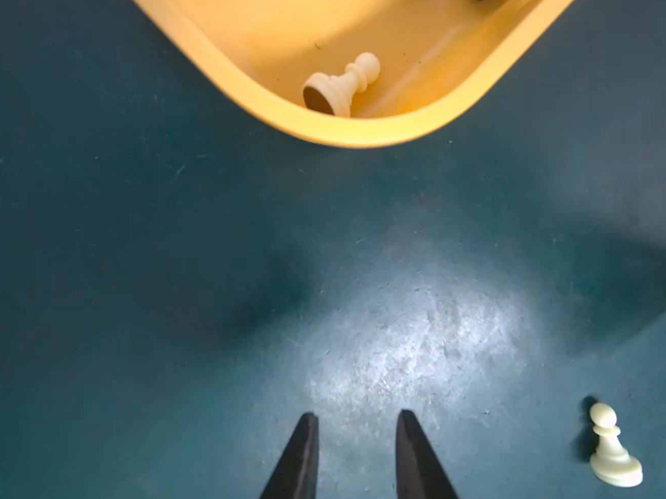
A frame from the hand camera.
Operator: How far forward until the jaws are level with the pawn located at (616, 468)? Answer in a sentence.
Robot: The forward distance from the fingertips along the approach axis to the pawn located at (616, 468) is 1.6 in.
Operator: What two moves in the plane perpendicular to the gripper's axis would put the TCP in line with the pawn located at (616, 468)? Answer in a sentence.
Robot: To line the gripper up with the pawn located at (616, 468) in its own frame, it should move 5.0 in right and 3.1 in down.
